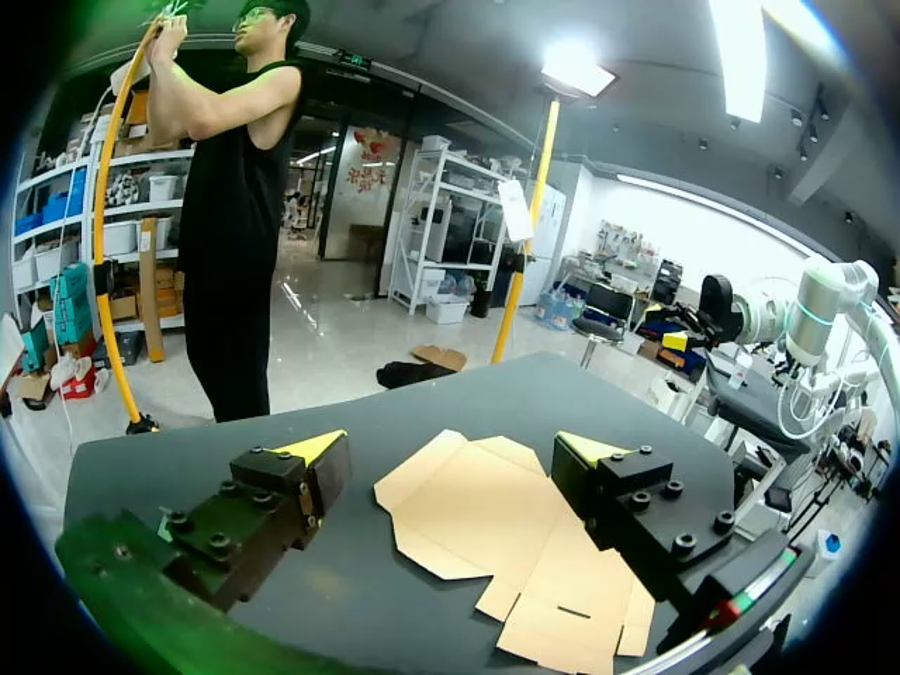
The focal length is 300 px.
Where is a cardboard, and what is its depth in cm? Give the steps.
Position in the image: (452, 359)
Edges: (415, 347), (465, 364)
Size in pixels = √((465 − 415)² + (364 − 347)²) = 53 px
Physical size ≈ 42.6 cm
Depth = focal length × physical size ÷ size in pixels = 300 × 42.6 ÷ 53 = 241.1 cm
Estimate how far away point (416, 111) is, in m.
2.817
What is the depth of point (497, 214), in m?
3.631
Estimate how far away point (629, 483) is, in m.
0.060
